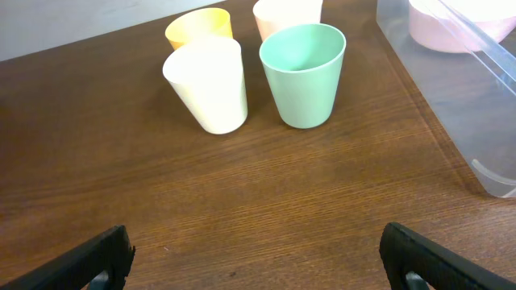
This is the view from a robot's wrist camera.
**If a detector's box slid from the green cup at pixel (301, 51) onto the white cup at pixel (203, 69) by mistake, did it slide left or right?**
Left

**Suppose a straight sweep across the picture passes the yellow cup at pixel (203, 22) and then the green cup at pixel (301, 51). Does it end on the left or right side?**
Right

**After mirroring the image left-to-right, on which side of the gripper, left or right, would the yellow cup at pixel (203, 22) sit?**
Right

